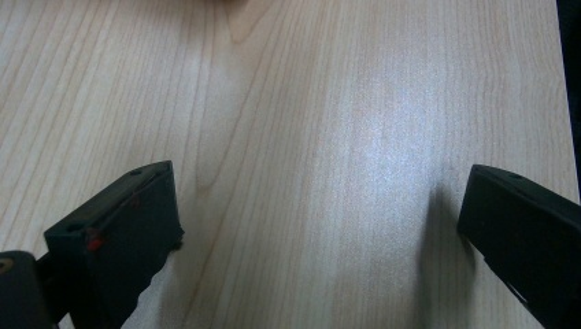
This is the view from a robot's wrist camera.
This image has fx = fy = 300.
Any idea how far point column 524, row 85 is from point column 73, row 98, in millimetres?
Roughly 169 millimetres.
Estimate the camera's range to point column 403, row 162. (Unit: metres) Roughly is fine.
Roughly 0.10 metres.
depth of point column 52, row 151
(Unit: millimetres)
Roughly 103 millimetres.
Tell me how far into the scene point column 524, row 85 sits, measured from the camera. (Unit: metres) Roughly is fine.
Roughly 0.11 metres.
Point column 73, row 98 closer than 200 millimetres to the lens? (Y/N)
Y.
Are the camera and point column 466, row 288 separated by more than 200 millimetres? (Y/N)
N.
